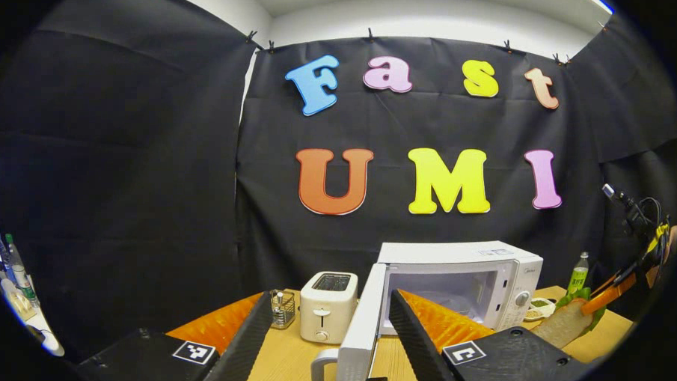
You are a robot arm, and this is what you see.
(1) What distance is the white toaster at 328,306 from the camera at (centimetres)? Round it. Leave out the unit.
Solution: 46
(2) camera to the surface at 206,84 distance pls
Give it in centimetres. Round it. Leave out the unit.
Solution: 83
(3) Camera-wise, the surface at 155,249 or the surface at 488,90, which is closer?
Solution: surface at 155,249
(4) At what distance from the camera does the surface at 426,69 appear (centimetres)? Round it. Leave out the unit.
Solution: 95
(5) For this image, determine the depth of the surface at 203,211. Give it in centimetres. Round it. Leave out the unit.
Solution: 84
